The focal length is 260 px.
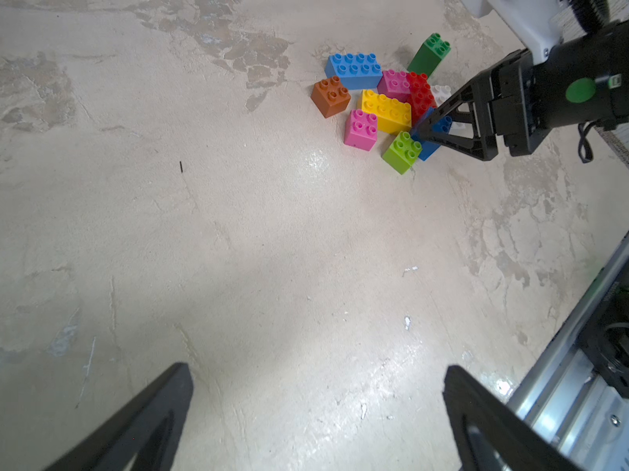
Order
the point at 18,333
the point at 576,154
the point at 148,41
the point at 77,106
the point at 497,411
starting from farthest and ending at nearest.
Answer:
the point at 576,154 > the point at 148,41 > the point at 77,106 > the point at 18,333 > the point at 497,411

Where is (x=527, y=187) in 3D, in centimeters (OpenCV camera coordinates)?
(28.7, -6.1, 34.6)

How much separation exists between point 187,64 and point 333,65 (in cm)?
15.7

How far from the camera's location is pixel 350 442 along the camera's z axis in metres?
0.20

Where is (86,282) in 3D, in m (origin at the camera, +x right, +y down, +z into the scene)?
(-0.163, 0.032, 0.194)

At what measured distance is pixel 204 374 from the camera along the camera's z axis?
19.3cm

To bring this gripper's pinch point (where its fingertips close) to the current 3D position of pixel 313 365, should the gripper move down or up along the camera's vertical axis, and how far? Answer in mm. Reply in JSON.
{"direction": "down", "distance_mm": 49}

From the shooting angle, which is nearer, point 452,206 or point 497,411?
point 497,411

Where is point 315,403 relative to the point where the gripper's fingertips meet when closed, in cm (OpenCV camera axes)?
(-0.2, 7.2, 10.8)

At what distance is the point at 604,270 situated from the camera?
333 mm

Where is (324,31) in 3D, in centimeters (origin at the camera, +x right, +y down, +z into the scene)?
(1.4, -25.0, 33.7)

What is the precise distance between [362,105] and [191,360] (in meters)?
0.28

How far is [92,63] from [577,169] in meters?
0.62

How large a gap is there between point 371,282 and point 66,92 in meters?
0.31

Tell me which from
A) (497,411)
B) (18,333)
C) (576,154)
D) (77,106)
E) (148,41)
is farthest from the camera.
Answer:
(576,154)

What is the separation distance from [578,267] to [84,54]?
58.5cm

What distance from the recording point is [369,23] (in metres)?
0.36

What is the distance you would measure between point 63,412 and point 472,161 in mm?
441

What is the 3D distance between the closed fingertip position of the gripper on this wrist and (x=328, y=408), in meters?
0.13

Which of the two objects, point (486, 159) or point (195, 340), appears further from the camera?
point (486, 159)

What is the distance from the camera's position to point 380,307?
0.793 ft

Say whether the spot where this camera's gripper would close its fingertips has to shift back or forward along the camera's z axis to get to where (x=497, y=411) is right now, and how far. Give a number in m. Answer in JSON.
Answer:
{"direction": "back", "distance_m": 0.026}

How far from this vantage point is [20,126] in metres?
0.22

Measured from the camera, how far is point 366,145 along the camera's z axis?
28.7 cm

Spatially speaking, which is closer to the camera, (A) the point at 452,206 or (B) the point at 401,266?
(B) the point at 401,266

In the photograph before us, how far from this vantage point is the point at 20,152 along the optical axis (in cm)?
21.0

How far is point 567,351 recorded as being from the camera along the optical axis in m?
0.28
